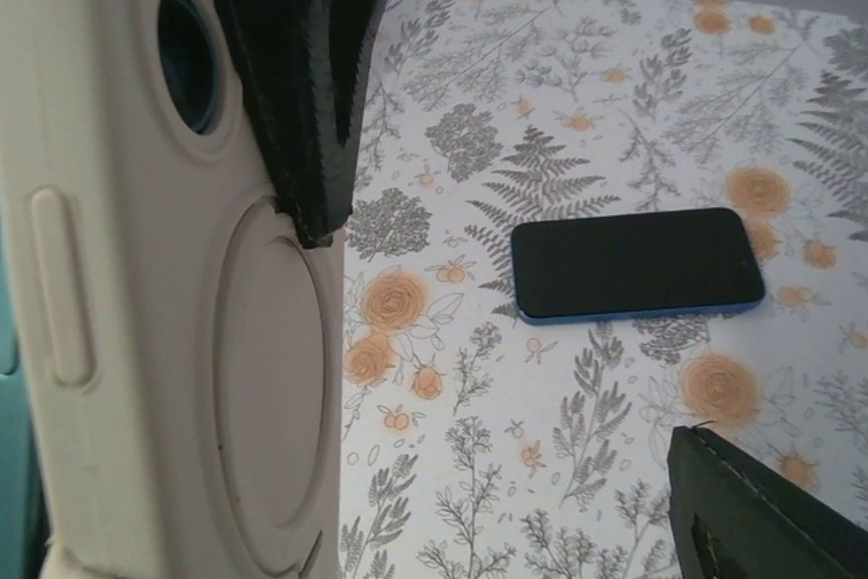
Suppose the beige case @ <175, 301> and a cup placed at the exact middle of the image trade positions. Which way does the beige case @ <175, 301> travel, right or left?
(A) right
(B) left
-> (A) right
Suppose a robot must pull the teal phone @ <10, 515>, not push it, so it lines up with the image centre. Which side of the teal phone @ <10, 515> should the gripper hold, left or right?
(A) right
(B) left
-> (A) right
